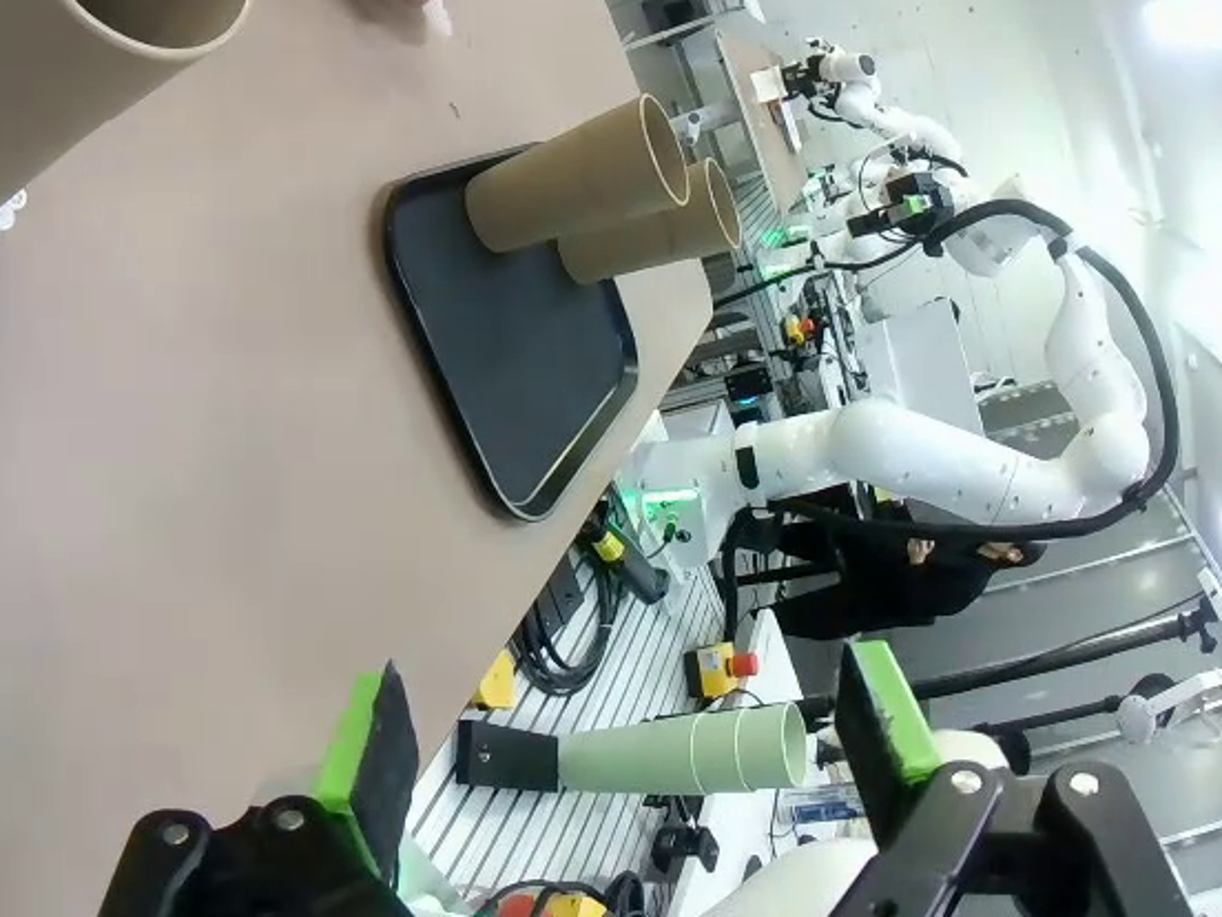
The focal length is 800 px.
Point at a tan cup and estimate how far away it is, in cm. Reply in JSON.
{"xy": [612, 169], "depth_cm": 54.3}
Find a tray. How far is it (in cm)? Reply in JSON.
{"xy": [532, 351], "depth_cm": 64.7}
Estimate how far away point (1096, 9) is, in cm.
343.0
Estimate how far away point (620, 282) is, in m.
0.864
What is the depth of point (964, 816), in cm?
8.0
